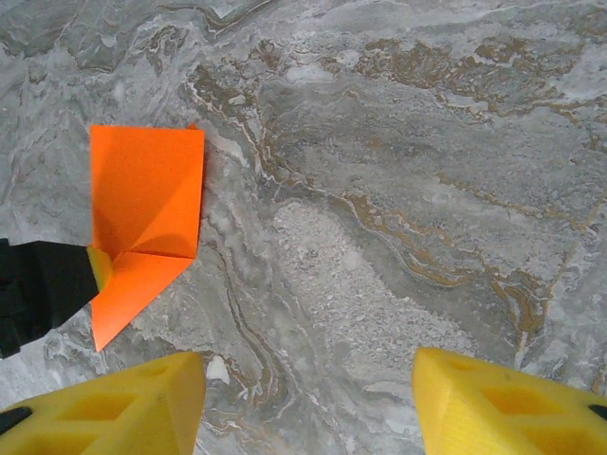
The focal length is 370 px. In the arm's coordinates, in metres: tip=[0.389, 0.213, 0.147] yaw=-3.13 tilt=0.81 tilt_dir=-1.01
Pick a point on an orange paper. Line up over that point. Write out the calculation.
Orange paper: pixel (147, 203)
Spot straight below the gripper: (421, 335)
Offset right in the picture ≈ -0.201 m
Offset up in the picture ≈ 0.102 m
Picture right, in the arm's axes = (cos(yaw), sin(yaw)) = (cos(-3.13), sin(-3.13)) = (-1.000, -0.012)
Picture up, in the arm's axes = (-sin(yaw), cos(yaw)) = (0.012, -1.000)
Move = offset right × picture right + offset up × picture up = -0.201 × (-1.000, -0.012) + 0.102 × (0.012, -1.000) = (0.202, -0.100) m
Goal = tip + move = (0.389, 0.213) + (0.202, -0.100) = (0.591, 0.113) m
Distance to move = √(0.202² + (-0.100)²) = 0.225 m
Lined up already (within 0.02 m)? 0.225 ≥ 0.02, so no
